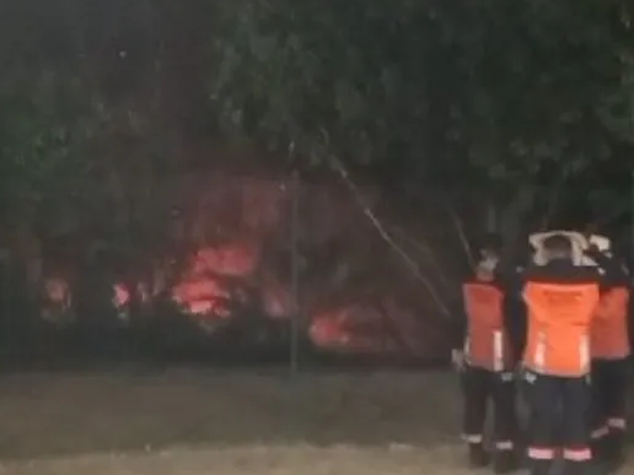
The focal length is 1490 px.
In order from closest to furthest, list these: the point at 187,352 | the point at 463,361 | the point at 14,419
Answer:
1. the point at 463,361
2. the point at 14,419
3. the point at 187,352

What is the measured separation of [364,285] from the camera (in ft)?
45.7

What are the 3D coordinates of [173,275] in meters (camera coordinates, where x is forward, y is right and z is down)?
(13.66, -1.31, 0.35)

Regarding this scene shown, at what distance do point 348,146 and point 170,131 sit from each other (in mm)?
2851

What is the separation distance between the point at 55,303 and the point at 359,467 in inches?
200

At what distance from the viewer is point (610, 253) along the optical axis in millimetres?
9248

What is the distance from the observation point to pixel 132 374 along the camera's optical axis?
13.4 meters

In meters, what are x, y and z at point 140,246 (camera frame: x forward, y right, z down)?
(13.65, -1.61, 0.08)

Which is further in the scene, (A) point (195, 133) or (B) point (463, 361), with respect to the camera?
(A) point (195, 133)

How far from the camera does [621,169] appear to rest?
12.5m

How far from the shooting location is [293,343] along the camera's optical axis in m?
13.3

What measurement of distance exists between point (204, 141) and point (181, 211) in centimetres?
183

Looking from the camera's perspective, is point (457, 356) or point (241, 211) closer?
point (457, 356)

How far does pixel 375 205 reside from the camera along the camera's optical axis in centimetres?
1414

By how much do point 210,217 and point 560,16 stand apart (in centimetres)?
394

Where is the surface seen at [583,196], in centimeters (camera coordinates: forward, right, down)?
(1300, 232, -35)

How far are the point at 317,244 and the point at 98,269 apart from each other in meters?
2.01

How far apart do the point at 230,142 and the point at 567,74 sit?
12.9 feet

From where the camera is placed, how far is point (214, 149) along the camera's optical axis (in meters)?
15.1

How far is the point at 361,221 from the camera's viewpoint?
1401 centimetres

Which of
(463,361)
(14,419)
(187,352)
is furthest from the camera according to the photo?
(187,352)

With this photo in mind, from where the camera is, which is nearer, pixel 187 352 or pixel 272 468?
pixel 272 468

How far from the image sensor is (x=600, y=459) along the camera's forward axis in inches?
357
